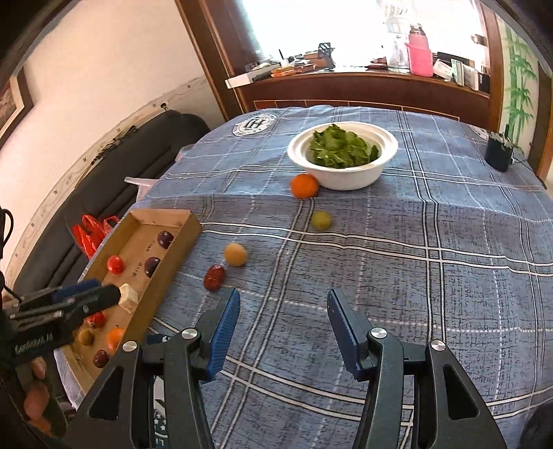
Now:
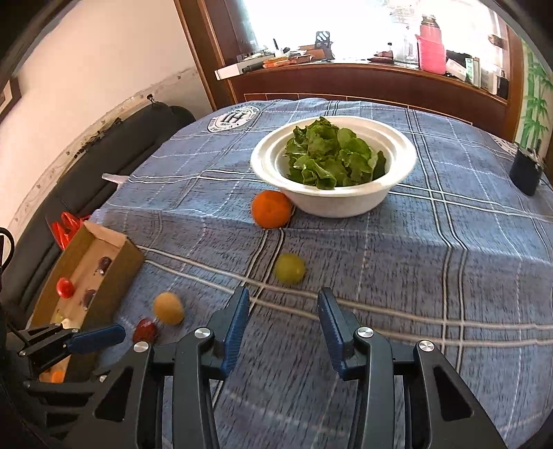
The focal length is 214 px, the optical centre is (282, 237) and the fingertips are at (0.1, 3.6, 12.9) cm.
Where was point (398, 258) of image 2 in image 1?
[390, 211]
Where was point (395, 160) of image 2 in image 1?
[384, 150]
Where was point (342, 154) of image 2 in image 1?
[349, 148]
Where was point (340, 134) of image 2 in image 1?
[347, 135]
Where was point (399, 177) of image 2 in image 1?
[387, 160]
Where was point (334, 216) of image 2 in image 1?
[346, 189]
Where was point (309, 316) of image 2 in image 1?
[337, 246]
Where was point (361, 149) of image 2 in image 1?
[361, 144]
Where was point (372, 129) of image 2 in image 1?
[370, 130]
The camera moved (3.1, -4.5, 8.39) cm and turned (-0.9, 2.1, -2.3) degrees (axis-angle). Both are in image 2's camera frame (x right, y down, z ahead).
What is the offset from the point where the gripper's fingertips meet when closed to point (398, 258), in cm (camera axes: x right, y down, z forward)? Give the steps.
Match in image 1: (390, 211)
Lens distortion: too large to triangulate
Estimated depth ≈ 14.6 cm
Right of the camera ≈ 8.9 cm
Down from the camera ≈ 1.6 cm
Offset = (right, down, depth) − fingertips = (8.9, 1.6, 14.6) − (0.1, 3.6, 12.9) = (8.8, -2.0, 1.7) cm
Would closing now pinch that exact spot? no
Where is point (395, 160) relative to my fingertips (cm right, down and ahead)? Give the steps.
Match in image 1: (384, 150)
Lens distortion: too large to triangulate
Estimated depth ≈ 15.4 cm
Right of the camera ≈ 9.6 cm
Down from the camera ≈ -6.5 cm
Offset = (right, down, depth) − fingertips = (9.6, -6.5, 15.4) − (0.1, 3.6, 12.9) = (9.5, -10.1, 2.5) cm
Would closing now pinch that exact spot? no
